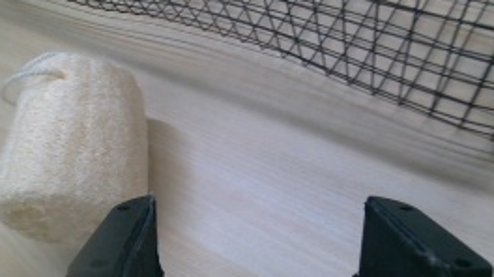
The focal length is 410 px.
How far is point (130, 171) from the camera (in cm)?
17.4
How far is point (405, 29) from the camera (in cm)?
19.6
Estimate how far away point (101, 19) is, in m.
0.27
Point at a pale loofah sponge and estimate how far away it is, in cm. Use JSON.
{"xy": [72, 165], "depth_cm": 15.7}
